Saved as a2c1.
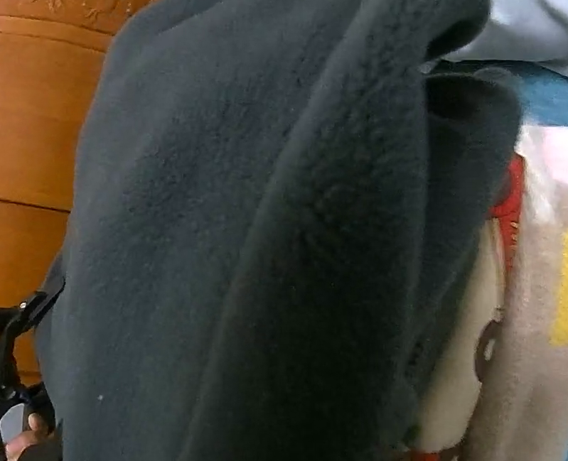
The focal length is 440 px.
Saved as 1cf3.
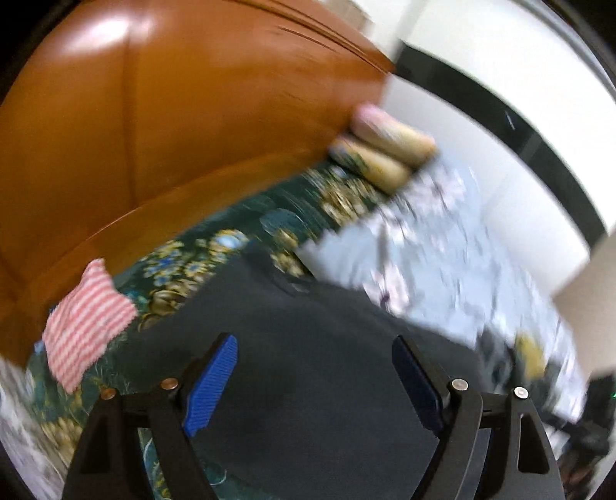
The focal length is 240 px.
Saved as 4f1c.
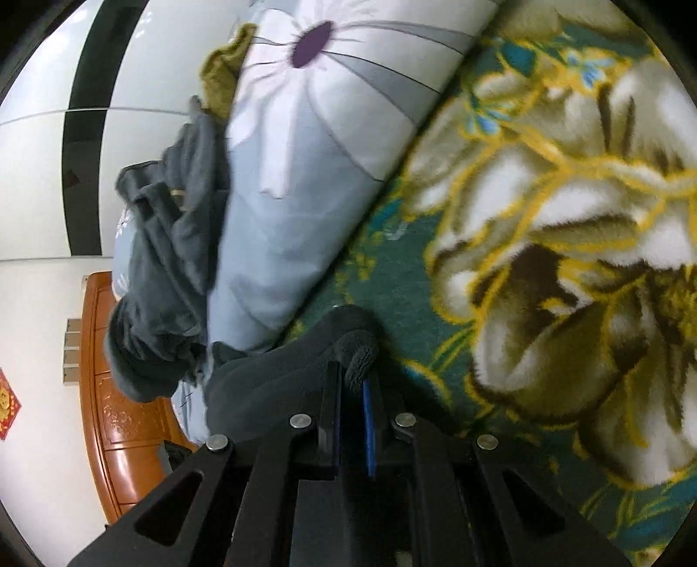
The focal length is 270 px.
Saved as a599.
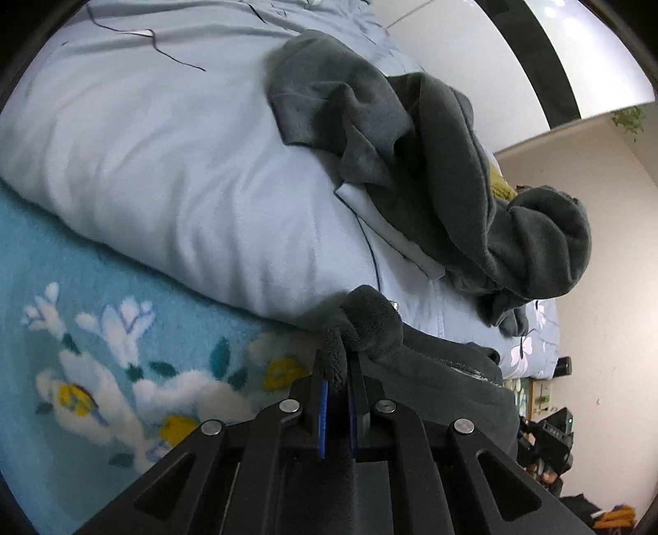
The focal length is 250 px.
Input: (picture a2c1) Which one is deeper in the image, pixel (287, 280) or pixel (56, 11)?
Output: Pixel (56, 11)
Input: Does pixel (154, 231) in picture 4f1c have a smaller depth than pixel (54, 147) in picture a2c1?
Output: Yes
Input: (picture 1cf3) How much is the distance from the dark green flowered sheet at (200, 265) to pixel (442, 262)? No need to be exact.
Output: 25 inches
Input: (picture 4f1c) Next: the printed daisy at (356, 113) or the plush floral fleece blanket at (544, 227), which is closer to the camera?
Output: The plush floral fleece blanket
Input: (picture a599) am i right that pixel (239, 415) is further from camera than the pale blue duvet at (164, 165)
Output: Yes
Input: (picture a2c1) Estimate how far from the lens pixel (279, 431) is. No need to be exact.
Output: 2 inches
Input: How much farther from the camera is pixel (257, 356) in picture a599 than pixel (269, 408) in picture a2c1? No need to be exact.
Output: 4 inches
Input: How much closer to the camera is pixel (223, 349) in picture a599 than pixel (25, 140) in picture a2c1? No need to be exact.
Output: 17 inches
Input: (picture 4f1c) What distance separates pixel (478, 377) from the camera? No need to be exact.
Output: 4 inches
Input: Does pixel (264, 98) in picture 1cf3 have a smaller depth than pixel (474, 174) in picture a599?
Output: No
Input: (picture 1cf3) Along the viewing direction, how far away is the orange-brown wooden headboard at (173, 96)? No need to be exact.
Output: 10 inches
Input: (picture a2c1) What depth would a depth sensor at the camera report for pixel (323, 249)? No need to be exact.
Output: 2 inches
